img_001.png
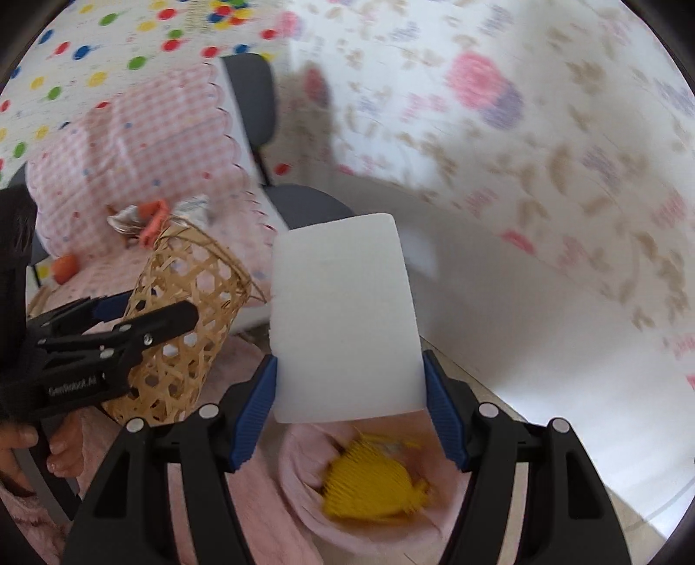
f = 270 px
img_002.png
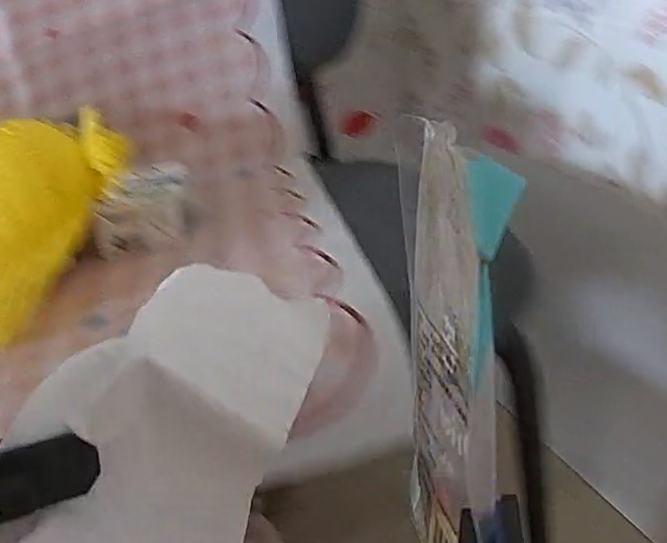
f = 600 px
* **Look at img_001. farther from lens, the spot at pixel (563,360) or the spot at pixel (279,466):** the spot at pixel (563,360)
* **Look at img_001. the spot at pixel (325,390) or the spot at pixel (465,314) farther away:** the spot at pixel (465,314)
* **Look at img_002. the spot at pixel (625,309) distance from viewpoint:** 23 inches
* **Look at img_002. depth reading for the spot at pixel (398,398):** 11 inches
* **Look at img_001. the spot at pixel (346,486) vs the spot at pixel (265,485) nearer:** the spot at pixel (265,485)
